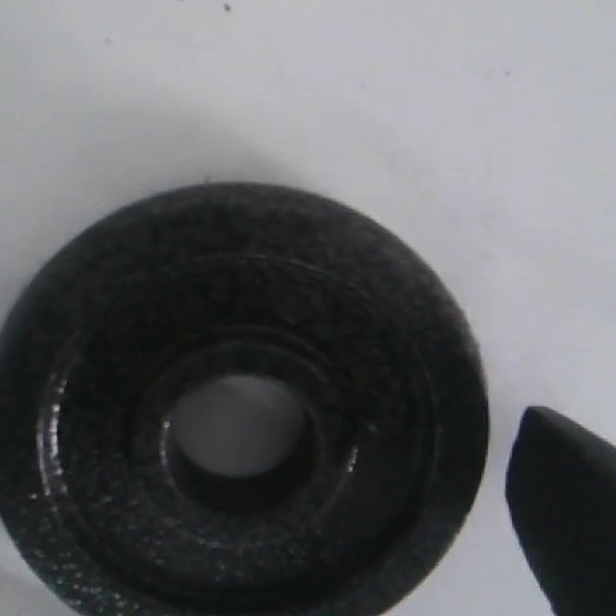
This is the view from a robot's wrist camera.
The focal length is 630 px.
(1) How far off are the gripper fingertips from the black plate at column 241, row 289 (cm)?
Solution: 3.4 centimetres
